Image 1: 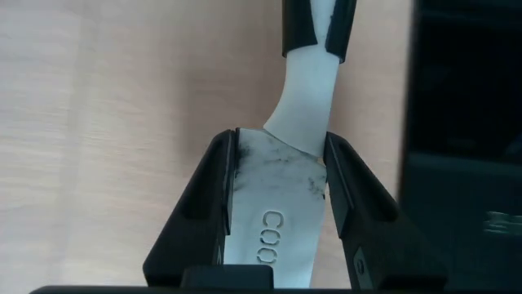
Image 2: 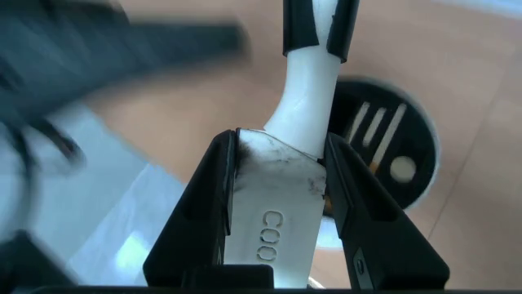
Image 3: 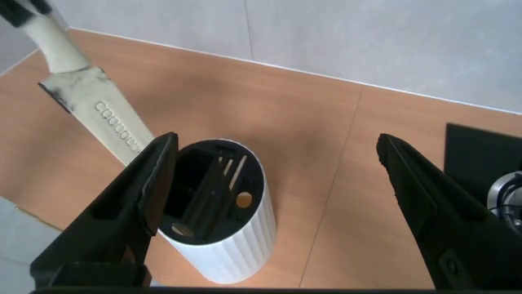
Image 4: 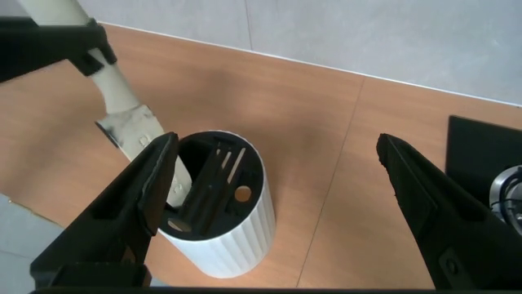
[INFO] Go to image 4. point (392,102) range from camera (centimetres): 61
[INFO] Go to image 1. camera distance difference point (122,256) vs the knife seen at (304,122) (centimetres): 5
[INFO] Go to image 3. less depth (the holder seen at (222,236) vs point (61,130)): holder seen at (222,236)
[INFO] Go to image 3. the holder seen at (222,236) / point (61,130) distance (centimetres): 67
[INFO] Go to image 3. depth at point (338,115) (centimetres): 64
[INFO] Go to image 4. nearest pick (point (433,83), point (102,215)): point (102,215)
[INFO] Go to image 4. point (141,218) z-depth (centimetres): 8
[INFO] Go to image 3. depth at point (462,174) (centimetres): 52
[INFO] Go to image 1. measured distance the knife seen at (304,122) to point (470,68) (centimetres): 14
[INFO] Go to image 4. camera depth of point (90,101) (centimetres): 73
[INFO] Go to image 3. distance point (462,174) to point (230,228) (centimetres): 49
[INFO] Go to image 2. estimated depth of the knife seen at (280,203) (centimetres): 12
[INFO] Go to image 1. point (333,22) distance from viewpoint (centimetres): 11
